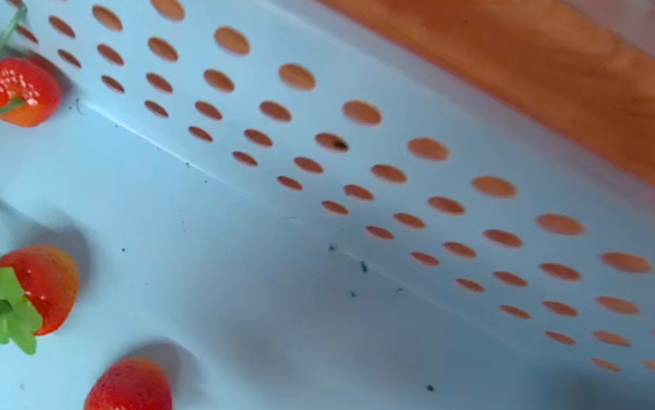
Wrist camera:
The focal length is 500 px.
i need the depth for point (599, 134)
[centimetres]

22.8 centimetres

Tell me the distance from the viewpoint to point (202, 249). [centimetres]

16.2 centimetres

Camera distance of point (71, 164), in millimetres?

152 millimetres

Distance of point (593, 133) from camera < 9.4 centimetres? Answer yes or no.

No

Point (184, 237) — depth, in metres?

0.160 metres

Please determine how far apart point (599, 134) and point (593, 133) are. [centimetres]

0.2 centimetres

